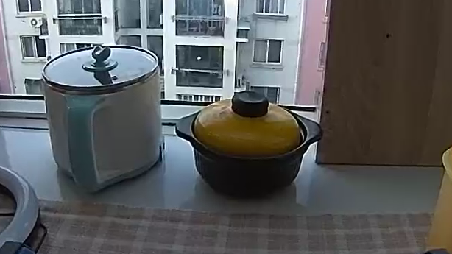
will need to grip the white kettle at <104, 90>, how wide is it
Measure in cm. around 15.7 centimeters
